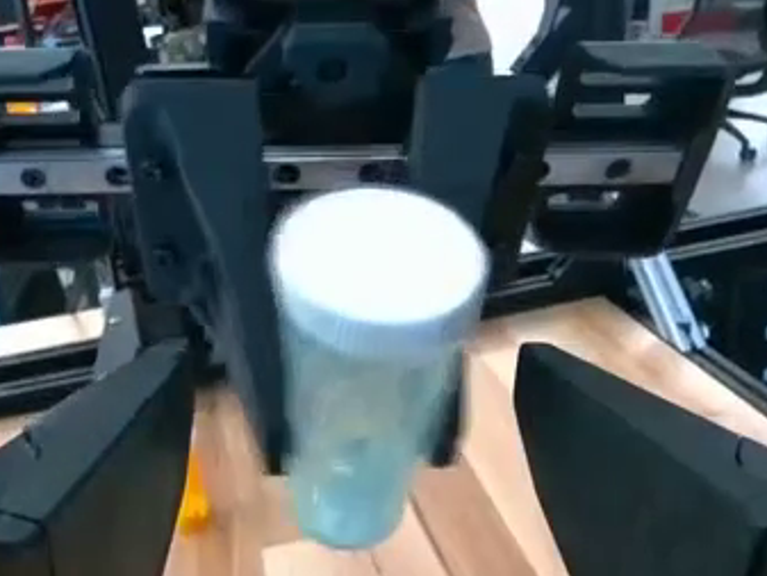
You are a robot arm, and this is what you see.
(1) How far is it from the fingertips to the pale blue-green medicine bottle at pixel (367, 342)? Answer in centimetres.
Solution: 1.7 centimetres.
